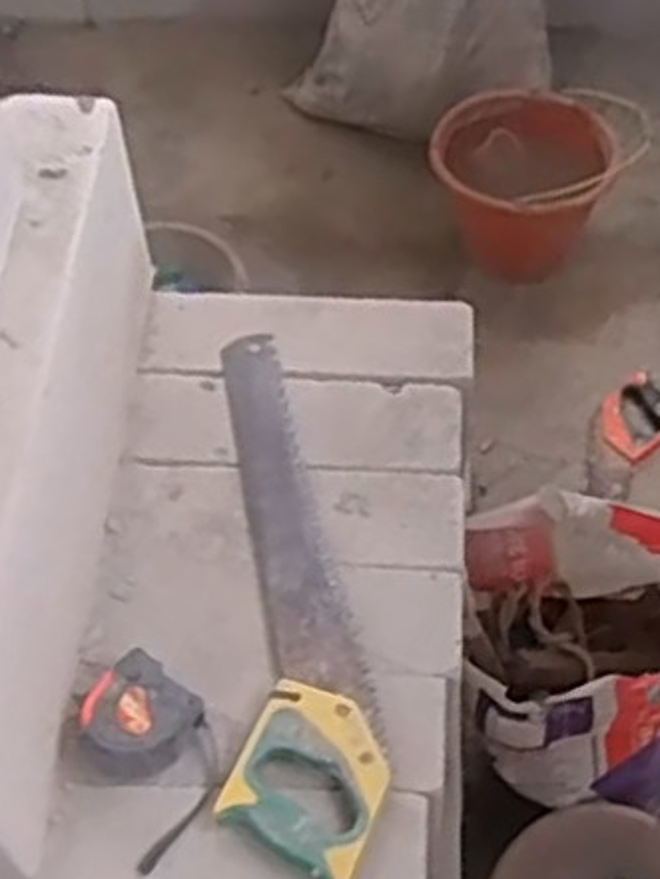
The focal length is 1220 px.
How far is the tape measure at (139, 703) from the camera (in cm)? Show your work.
Endpoints: (91, 681), (178, 756)
Actual size: about 8.5 cm
Size in pixels = sqrt((178 - 91)^2 + (756 - 681)^2) = 115 px
Depth = focal length * actual size / size in pixels = 1220 * 8.5 / 115 = 90.2 cm
